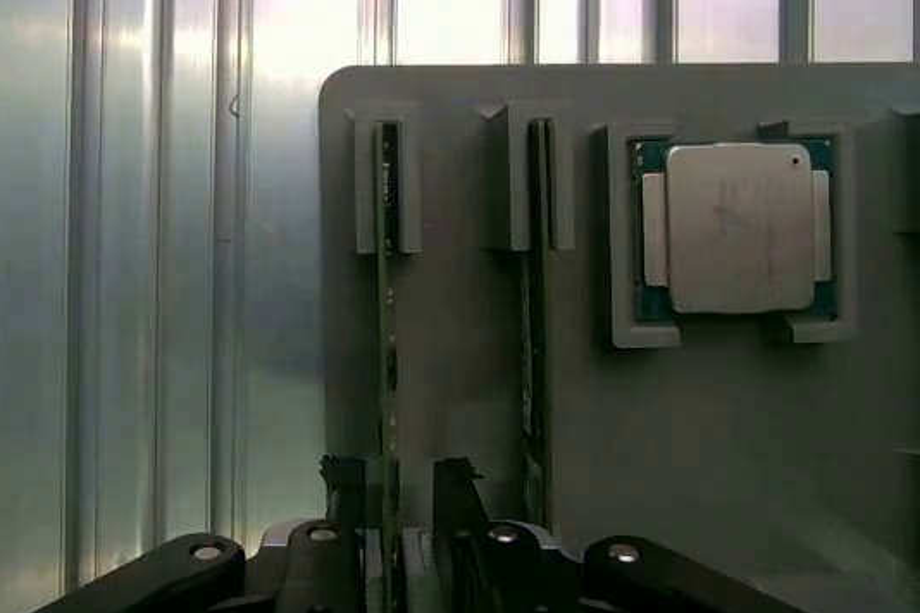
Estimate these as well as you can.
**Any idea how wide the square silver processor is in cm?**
3.8

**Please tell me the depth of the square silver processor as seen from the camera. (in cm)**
16.9

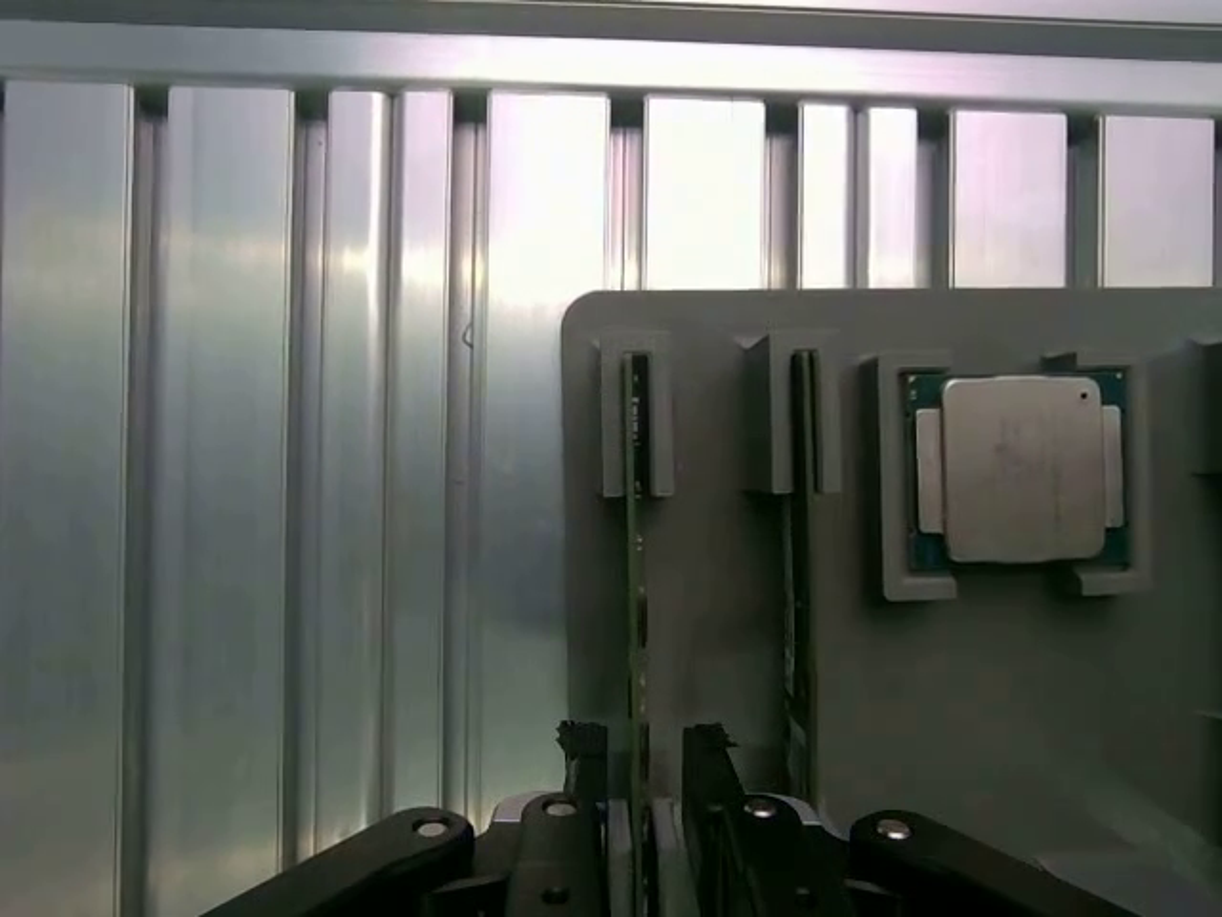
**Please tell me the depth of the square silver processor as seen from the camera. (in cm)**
17.1

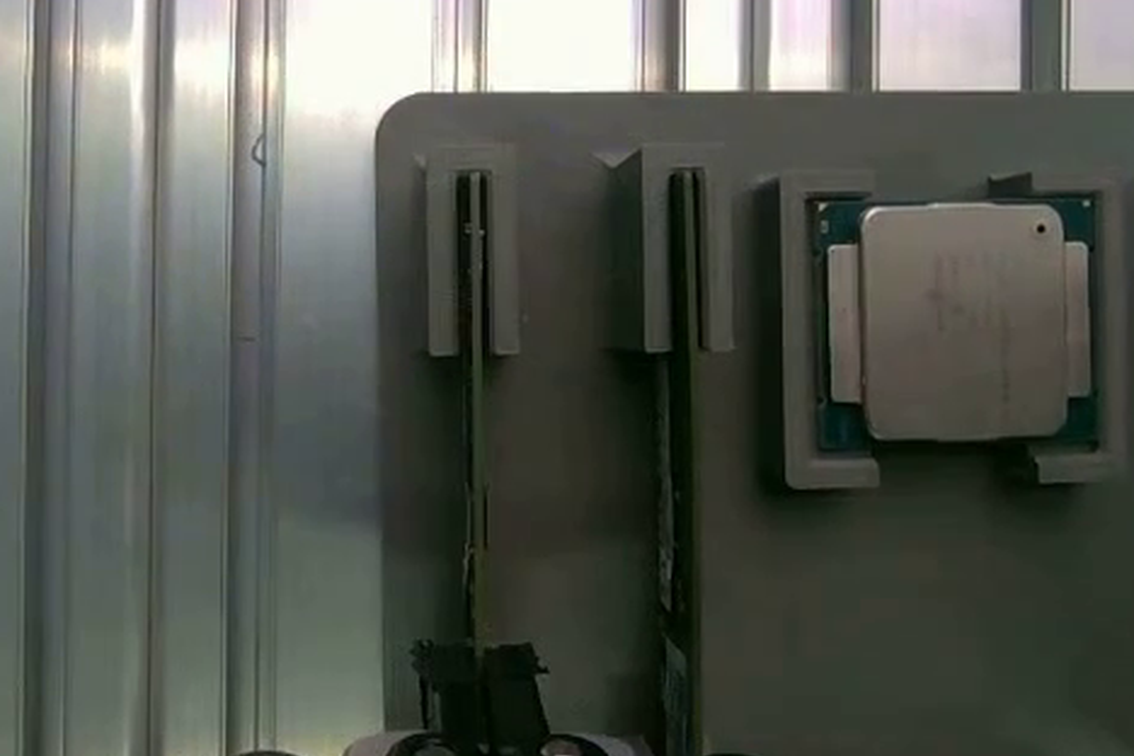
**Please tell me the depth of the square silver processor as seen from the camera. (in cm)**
17.0

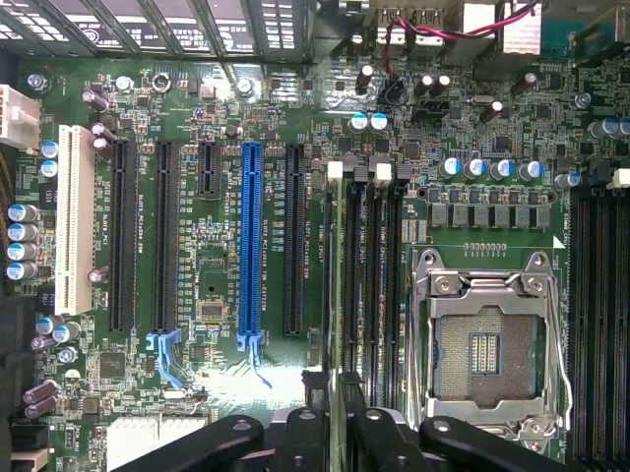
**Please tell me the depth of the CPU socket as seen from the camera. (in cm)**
19.4

